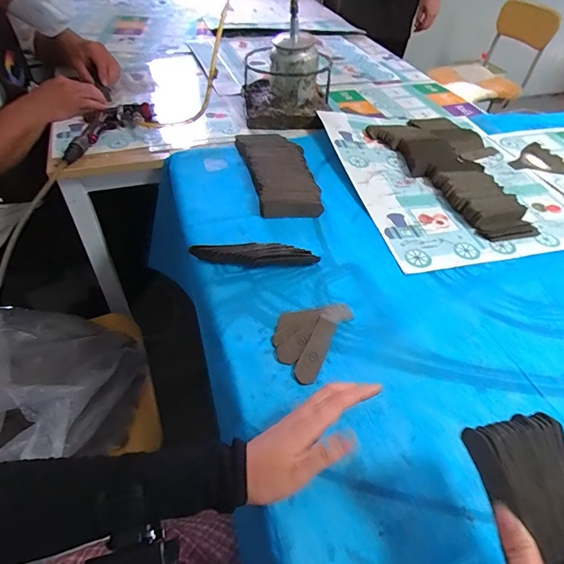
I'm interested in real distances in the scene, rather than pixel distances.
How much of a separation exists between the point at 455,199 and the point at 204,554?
647mm

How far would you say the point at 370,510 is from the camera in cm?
35.5

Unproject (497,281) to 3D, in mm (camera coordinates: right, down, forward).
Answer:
(307, 0, 556)

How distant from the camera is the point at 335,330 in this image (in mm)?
485

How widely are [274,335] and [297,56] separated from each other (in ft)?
1.915

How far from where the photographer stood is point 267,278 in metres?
0.539

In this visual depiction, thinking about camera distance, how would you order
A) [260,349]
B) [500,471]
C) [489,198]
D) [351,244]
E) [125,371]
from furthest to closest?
1. [125,371]
2. [489,198]
3. [351,244]
4. [260,349]
5. [500,471]

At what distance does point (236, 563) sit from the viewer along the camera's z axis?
1.620 feet

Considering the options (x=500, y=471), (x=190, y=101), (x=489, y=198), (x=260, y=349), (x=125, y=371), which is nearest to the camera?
(x=500, y=471)

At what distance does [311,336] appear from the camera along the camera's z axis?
47.3 cm

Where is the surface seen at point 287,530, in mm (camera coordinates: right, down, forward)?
(5, 216, 339)

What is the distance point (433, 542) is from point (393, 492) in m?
0.048

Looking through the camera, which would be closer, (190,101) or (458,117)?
(458,117)

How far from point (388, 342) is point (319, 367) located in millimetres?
97

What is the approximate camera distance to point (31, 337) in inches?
30.25

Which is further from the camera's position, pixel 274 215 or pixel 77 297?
pixel 77 297

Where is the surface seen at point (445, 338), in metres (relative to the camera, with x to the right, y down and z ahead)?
(0.204, 0.071, 0.487)

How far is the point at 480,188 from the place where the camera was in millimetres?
681

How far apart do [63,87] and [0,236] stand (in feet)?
1.136

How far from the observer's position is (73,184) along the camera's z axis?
707mm

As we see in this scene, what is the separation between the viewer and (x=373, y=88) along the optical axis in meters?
1.013

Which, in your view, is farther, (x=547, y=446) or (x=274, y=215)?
(x=274, y=215)

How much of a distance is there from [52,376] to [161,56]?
909 mm
